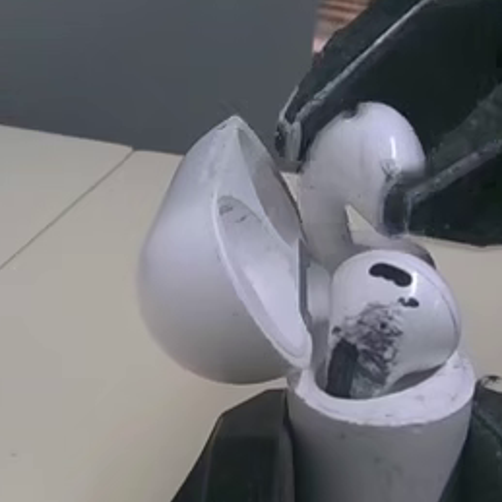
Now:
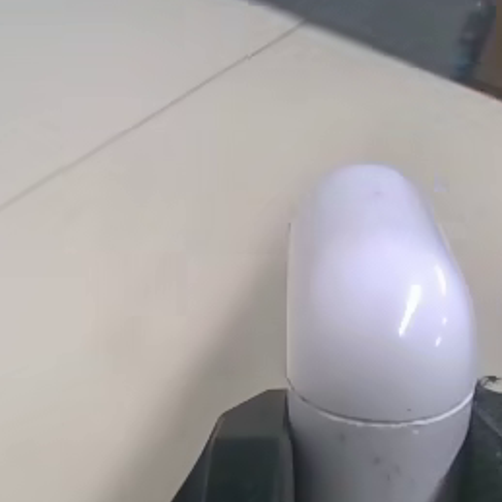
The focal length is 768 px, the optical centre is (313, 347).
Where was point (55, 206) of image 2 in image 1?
out of view
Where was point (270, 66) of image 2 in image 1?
[113, 199]
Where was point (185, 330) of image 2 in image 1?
[56, 492]
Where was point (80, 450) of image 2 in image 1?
out of view
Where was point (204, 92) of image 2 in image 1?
[49, 240]
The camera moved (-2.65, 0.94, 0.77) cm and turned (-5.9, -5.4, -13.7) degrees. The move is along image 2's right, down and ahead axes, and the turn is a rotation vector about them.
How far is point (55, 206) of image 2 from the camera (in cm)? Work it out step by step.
Match in image 1: out of view, so can't triangulate
Depth by eye ≈ 32.1 cm
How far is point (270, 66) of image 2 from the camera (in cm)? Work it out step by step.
Match in image 1: (113, 199)
Lens distortion: small
Without the rotation = (113, 199) rotated by (5.9, 5.4, 13.7) degrees = (234, 84)
Disparity in x = 234 − 270 = -36 px
Pixels from centre = 234 − 313 = -79 px
Depth = (focal length × move right − pixels from centre × move ahead) / disparity = (768 × (-2.65) − (-79) × 0.77) / (-36) = (-2035.2 − (-60.83)) / (-36) = -1974.37 / (-36) = 54.8 cm
